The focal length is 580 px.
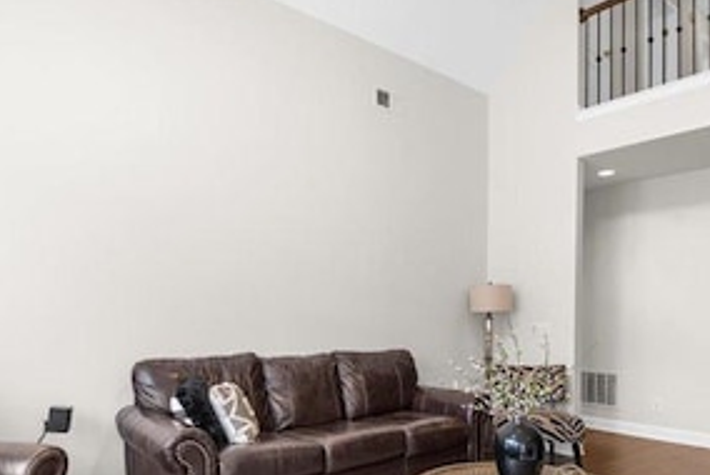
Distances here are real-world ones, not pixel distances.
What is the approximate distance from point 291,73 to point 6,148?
6.49 ft

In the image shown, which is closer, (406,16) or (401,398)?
(401,398)

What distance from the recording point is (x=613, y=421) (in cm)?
544

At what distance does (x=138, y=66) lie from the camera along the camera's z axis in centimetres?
384

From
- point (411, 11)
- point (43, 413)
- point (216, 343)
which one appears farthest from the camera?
point (411, 11)

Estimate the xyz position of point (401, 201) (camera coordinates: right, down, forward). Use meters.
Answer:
(0.43, -0.27, 5.09)

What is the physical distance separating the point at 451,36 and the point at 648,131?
1892 mm

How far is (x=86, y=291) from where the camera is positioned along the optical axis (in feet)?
11.4

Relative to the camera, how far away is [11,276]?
3.27 meters

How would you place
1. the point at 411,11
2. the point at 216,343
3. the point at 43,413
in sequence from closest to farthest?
the point at 43,413 → the point at 216,343 → the point at 411,11

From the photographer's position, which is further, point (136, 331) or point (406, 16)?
point (406, 16)

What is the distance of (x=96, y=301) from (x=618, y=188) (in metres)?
4.97

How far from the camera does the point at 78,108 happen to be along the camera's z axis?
3595mm

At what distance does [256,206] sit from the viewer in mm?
4217

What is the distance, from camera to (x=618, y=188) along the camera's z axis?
590 cm

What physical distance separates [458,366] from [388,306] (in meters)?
1.05

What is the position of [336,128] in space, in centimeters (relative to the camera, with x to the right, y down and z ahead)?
(-12, -81, 474)

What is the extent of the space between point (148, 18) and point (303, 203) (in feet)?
4.98

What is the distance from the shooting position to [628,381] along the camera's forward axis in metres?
5.39

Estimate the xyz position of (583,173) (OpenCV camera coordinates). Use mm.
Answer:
(2122, -544, 5266)

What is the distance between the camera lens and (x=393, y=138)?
16.8ft

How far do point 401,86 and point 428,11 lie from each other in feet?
2.04
